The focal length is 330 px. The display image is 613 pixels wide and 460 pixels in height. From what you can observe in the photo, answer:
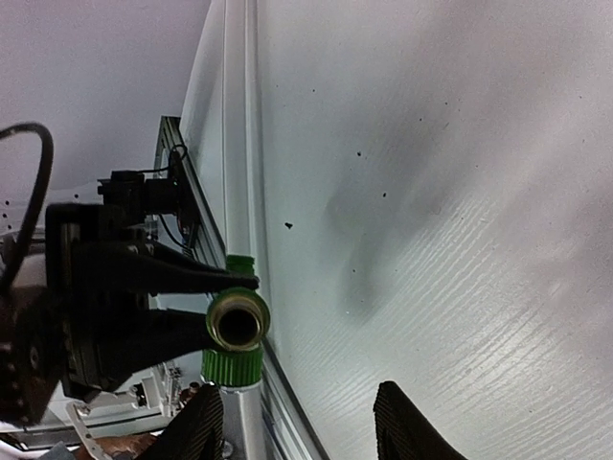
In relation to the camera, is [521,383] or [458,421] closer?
[521,383]

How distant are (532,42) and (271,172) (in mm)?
252

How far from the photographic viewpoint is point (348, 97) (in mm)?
222

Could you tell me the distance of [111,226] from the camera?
167mm

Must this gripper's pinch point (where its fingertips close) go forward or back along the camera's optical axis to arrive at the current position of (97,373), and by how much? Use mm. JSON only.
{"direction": "forward", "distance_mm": 32}

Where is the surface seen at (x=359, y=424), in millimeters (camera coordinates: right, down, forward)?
(49, 155, 232)

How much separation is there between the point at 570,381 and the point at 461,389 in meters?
0.066

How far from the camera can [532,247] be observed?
0.127 metres

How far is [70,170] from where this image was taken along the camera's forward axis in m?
0.583

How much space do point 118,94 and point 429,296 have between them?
2.049 ft

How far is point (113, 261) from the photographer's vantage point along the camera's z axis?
12.9 centimetres

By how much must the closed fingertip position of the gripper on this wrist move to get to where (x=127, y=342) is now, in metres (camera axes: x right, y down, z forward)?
(-0.080, 0.000, 0.037)

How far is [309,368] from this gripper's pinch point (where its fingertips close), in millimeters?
208

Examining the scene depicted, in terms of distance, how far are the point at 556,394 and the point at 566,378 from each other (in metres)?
0.011

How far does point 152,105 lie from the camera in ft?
1.914

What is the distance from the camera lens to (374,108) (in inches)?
7.98

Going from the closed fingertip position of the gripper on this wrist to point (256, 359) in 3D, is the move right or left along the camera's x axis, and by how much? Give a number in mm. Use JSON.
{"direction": "left", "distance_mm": 26}

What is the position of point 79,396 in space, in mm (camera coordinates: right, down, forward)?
(-112, 84, 128)

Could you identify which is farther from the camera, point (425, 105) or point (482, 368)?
point (425, 105)

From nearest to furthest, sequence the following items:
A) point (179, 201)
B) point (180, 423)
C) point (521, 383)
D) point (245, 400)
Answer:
point (180, 423)
point (521, 383)
point (245, 400)
point (179, 201)

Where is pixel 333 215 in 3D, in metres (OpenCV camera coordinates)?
(0.026, -0.012, 0.246)

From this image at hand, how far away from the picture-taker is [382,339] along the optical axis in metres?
0.211

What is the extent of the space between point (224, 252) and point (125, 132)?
1.256ft

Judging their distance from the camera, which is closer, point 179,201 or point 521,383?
point 521,383

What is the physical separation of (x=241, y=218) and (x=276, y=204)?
1.53 inches

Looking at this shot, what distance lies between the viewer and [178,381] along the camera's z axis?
76.5cm

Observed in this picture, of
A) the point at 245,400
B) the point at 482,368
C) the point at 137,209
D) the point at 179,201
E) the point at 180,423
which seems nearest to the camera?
the point at 180,423
